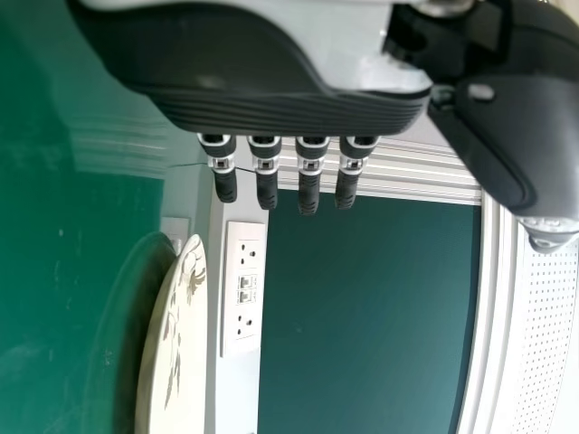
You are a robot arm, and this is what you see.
Question: how far away is the surface at (437, 315) from the oven floor near (368, 217)
I need it in inches. Roughly is fine. Leave out the unit. (Use "n/a" if it's out of view.)
Answer: n/a

Question: At which pixel can you see the cloth, and how far away, in inches? (Use "n/a" if it's out of view.)
Answer: n/a

Question: The socket panel — depth in inches? Roughly is fine. Leave out the unit. (Use "n/a" if it's out of view.)
Answer: 21

